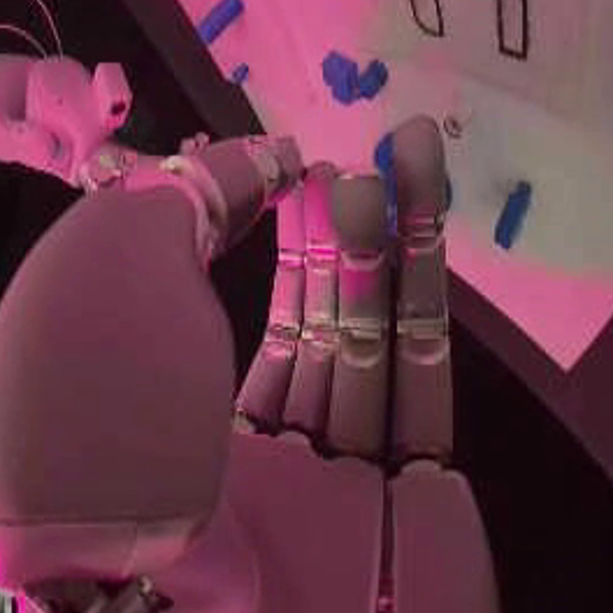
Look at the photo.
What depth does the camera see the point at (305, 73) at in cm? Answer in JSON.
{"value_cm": 21.8}
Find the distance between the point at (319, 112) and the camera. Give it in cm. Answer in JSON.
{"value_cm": 25.2}
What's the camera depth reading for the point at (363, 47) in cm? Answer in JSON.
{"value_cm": 15.5}
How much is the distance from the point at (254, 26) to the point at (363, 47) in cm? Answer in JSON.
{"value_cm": 10.1}
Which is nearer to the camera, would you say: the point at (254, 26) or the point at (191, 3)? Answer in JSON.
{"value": "point at (254, 26)"}
